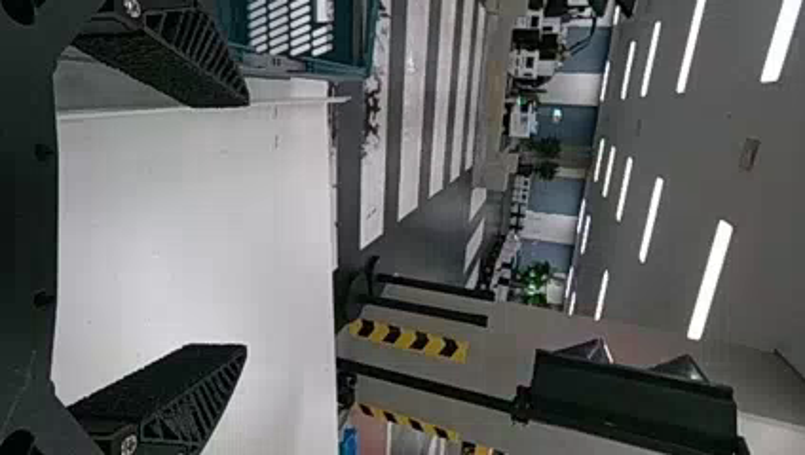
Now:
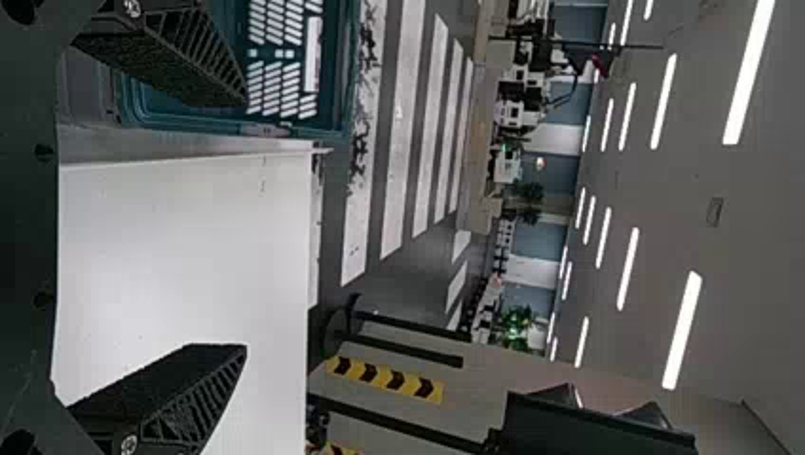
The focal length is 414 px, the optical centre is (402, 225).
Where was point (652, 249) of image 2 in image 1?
[677, 199]
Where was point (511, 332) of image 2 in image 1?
[530, 288]
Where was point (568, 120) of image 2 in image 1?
[586, 67]
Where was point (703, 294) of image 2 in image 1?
[734, 244]
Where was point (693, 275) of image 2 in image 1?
[723, 225]
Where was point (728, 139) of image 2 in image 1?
[766, 75]
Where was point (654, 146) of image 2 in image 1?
[680, 90]
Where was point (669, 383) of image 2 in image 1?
[695, 334]
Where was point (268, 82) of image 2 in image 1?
[273, 14]
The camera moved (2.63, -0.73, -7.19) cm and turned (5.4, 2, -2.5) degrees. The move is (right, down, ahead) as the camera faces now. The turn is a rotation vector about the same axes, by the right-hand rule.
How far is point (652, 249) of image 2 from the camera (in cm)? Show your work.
Match in image 1: (677, 199)
Lens distortion: small
Corrected for the turn = (677, 199) rotated by (-5.4, -2, 2.5) degrees = (657, 250)
Parallax in x = 657 − 652 = 5 px, too small to triangulate
Depth by eye ≈ 510.8 cm
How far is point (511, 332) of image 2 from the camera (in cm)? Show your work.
Match in image 1: (530, 288)
Lens distortion: small
Corrected for the turn = (530, 288) rotated by (-5.4, -2, 2.5) degrees = (513, 333)
Parallax in x = 513 − 511 = 2 px, too small to triangulate
Depth by eye ≈ 1060.4 cm
